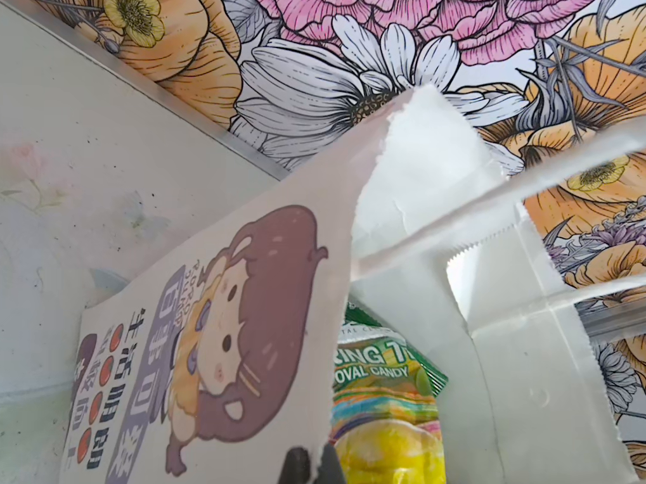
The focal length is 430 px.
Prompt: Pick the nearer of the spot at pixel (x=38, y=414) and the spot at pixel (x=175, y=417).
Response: the spot at pixel (x=175, y=417)

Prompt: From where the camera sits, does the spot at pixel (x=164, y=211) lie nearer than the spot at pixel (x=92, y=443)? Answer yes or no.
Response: no

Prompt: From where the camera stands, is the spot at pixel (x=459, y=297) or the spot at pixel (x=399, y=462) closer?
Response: the spot at pixel (x=399, y=462)

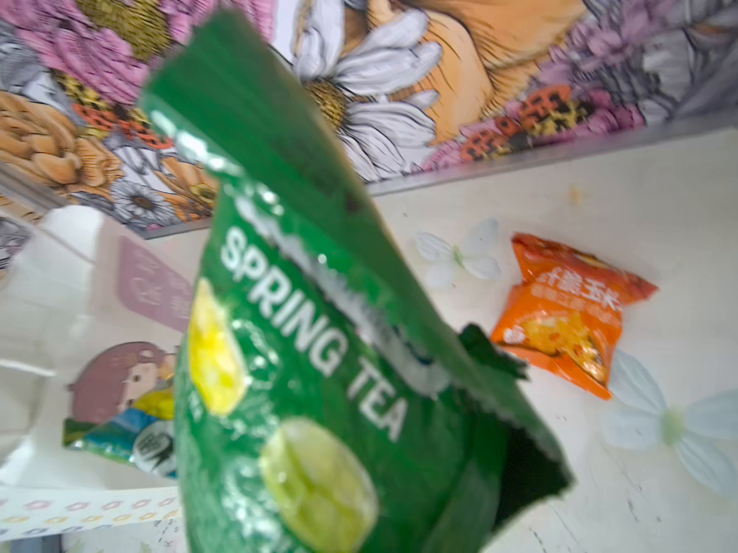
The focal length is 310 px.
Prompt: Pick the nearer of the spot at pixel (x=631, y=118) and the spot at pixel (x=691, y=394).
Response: the spot at pixel (x=691, y=394)

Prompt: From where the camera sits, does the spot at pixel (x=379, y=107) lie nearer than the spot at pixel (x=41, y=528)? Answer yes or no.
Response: no

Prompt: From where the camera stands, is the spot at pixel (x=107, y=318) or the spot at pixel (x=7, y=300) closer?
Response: the spot at pixel (x=107, y=318)

